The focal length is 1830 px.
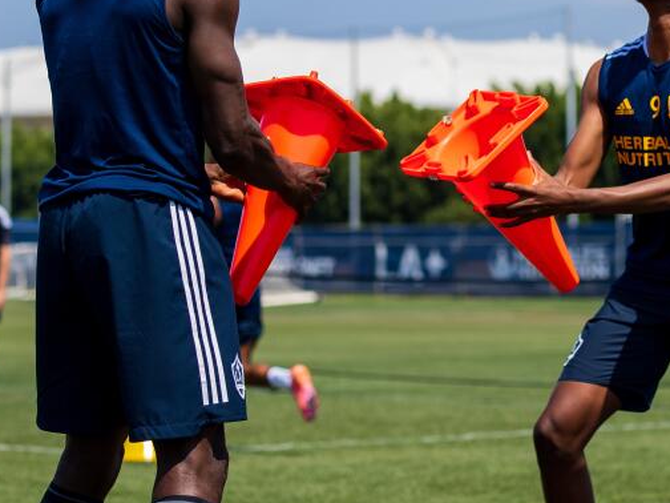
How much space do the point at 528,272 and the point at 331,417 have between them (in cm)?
3467

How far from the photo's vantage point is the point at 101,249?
5051mm

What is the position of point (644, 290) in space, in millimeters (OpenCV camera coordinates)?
(1087, 138, 6407)

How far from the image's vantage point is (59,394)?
17.4 ft

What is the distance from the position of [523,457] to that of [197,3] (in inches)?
317

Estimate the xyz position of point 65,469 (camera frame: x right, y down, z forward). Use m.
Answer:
(-0.80, 0.64, 5.47)

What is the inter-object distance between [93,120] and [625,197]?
5.75 feet

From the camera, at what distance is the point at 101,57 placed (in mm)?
5062

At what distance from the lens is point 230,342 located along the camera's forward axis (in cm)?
515

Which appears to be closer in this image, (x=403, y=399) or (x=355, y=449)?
(x=355, y=449)

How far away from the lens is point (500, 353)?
26.5 metres

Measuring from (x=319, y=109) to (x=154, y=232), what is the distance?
939 mm

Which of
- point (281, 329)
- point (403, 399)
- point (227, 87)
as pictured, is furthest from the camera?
point (281, 329)

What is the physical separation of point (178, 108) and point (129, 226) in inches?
14.1

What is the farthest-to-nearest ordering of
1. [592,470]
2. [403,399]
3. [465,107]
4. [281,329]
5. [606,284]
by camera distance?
1. [606,284]
2. [281,329]
3. [403,399]
4. [592,470]
5. [465,107]

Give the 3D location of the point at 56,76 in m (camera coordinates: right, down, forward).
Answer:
(-0.79, -0.50, 5.21)

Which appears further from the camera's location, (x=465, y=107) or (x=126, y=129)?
(x=465, y=107)

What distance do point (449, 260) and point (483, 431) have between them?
37.7 meters

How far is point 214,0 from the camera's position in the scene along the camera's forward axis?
16.4ft

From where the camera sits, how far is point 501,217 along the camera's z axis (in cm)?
590

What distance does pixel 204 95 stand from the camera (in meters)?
5.07

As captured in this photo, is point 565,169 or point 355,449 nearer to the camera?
point 565,169

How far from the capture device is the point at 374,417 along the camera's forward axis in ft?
52.4
